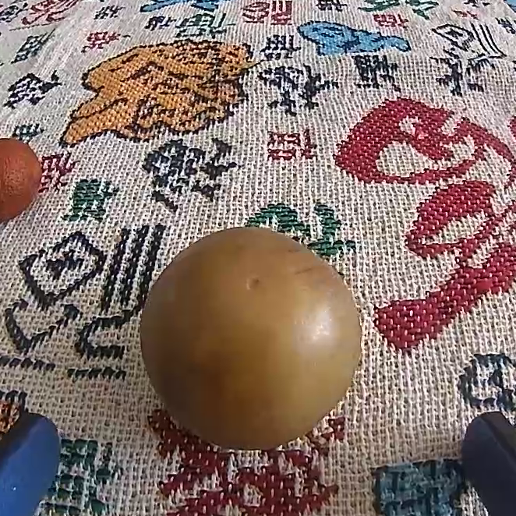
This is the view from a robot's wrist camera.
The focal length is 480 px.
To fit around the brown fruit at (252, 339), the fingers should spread 4.5cm.
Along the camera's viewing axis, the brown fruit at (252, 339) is 8.6cm out.
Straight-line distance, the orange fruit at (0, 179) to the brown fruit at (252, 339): 11.6cm.
